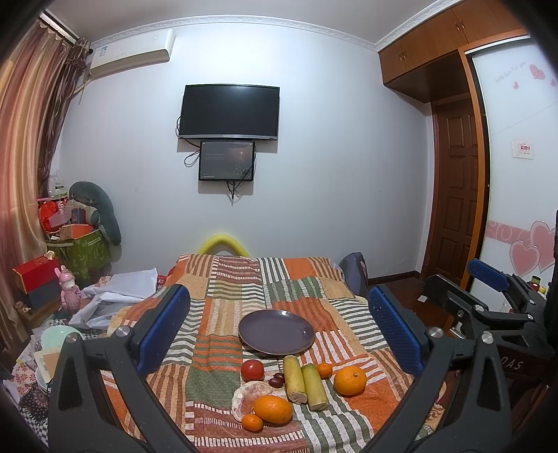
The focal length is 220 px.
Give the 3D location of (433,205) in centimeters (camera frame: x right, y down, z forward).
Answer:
(162.2, -20.5, 184.5)

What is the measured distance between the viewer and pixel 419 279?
1998 millimetres

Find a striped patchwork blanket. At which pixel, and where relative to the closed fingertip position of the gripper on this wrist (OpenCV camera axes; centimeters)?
[223, 307], offset (-17.4, 21.9, 48.0)

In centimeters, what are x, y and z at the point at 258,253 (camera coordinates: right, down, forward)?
(-16.8, 22.8, 167.3)

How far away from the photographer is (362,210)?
1.793m

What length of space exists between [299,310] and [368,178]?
4.899 feet

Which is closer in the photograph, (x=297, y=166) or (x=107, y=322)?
(x=107, y=322)

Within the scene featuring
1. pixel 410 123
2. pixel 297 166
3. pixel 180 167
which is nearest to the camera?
pixel 180 167

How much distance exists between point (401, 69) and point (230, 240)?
2102 mm

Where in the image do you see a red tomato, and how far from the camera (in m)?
[252,370], 0.338 m

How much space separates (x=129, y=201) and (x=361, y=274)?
1.942 meters

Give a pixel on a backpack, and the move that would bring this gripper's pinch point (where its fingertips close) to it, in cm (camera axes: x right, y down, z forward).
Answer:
(354,275), offset (59.2, 36.5, 147.1)

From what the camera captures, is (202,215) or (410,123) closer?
(202,215)

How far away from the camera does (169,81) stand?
1.259m

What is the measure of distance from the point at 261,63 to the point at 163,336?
1.881m

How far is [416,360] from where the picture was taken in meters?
0.060

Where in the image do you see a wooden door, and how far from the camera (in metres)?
(457, 194), 1.523 metres

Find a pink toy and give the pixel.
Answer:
[68,289]

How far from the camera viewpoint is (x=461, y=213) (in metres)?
1.474

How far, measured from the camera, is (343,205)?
1743mm

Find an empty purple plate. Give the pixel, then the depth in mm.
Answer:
[277, 332], 503 mm

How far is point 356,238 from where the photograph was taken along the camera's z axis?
6.012 feet

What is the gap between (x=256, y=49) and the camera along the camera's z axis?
4.395 feet
